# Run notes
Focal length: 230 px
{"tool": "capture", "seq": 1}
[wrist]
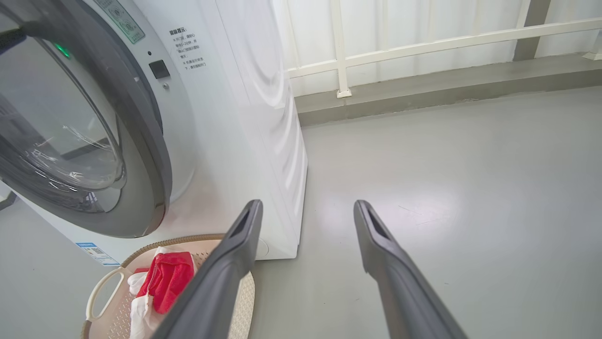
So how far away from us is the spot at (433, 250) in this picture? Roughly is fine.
Approximately 493mm
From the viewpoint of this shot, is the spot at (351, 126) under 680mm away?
No
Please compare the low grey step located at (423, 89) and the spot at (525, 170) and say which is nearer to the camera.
The spot at (525, 170)
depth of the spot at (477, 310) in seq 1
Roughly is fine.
Approximately 386mm
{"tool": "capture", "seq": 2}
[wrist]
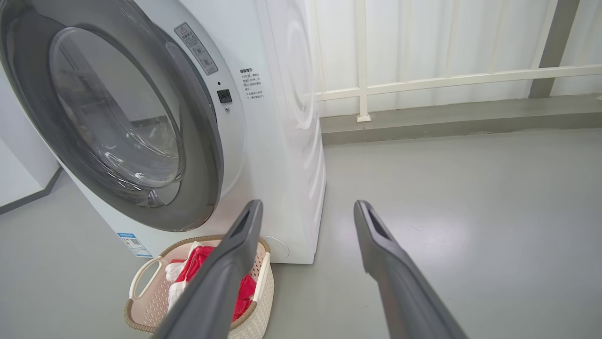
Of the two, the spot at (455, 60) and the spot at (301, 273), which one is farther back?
The spot at (455, 60)
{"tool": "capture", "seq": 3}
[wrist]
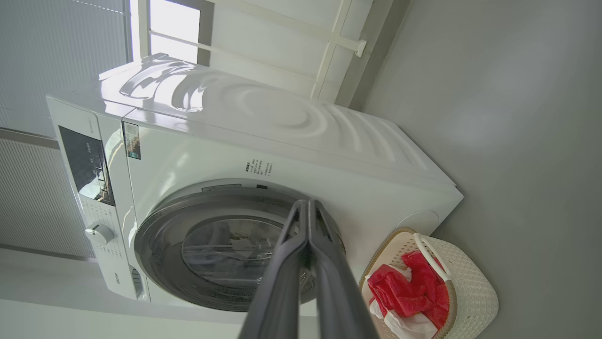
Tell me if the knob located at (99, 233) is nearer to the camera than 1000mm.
Yes
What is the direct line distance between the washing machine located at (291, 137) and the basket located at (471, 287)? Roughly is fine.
Approximately 418mm
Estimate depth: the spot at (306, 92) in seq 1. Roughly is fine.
Approximately 1188mm
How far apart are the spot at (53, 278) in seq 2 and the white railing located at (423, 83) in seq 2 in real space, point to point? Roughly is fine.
Approximately 1653mm
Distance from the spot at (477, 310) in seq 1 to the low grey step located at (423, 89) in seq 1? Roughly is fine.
Approximately 902mm
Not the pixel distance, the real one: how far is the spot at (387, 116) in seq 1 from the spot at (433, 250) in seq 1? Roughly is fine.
Approximately 673mm
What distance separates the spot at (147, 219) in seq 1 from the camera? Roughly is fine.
Approximately 382mm
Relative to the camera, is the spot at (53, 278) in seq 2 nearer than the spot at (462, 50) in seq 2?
Yes
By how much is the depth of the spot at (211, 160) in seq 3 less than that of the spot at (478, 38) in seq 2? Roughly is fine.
603mm
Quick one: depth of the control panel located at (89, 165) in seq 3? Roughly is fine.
Approximately 409mm
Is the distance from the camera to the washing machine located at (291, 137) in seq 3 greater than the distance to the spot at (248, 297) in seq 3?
No
